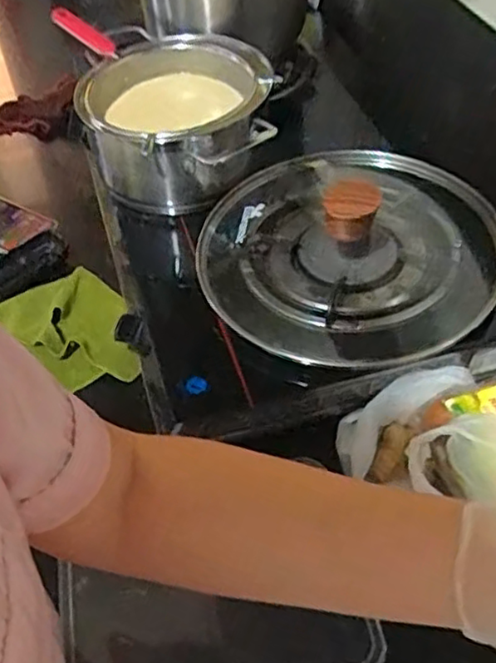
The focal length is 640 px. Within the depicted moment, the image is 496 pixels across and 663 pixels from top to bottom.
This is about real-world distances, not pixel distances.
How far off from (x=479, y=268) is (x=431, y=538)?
0.45m

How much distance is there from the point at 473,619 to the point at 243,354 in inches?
13.40

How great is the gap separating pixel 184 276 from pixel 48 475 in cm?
51.1

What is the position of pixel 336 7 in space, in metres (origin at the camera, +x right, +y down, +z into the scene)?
(0.129, -0.486, 1.084)

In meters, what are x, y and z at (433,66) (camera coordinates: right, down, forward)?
(0.232, -0.331, 0.908)

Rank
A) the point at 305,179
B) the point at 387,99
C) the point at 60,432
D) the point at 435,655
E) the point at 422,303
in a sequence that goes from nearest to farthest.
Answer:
1. the point at 60,432
2. the point at 435,655
3. the point at 422,303
4. the point at 305,179
5. the point at 387,99

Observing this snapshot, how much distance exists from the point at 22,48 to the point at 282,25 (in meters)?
1.56

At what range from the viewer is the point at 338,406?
2.015 feet

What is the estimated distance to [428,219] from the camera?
0.68 metres

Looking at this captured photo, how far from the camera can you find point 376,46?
1029 mm

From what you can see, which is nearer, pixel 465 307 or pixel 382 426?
pixel 382 426

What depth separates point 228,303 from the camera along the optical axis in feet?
2.05

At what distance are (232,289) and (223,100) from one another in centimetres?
26.3

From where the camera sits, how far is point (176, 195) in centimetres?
73.0

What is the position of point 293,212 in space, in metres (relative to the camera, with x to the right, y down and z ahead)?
(0.046, -0.122, 0.715)

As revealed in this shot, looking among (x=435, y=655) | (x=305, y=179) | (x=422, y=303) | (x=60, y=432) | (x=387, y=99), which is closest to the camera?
(x=60, y=432)

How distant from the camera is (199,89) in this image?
793 millimetres

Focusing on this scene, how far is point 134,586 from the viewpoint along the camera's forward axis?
0.52m

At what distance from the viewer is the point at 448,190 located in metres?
0.70

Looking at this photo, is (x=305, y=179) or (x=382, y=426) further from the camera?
(x=305, y=179)

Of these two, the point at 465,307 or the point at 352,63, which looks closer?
the point at 465,307

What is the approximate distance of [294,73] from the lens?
87.5cm

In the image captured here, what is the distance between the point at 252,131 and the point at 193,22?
217 mm
